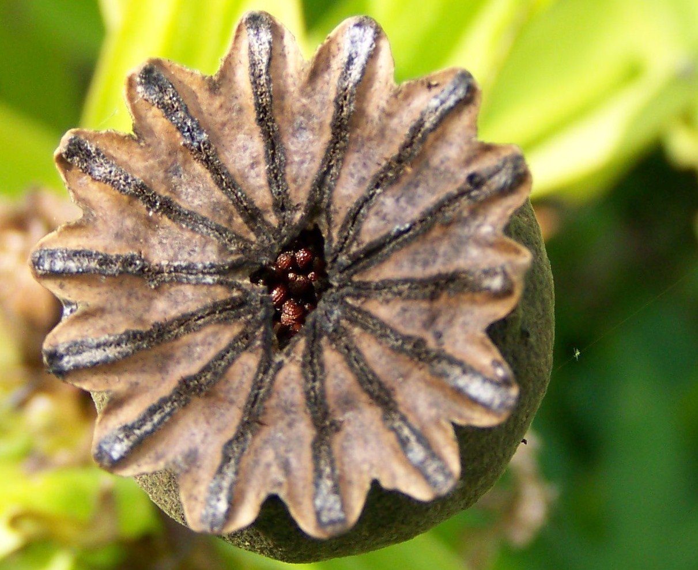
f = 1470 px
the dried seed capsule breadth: 0.03 meters
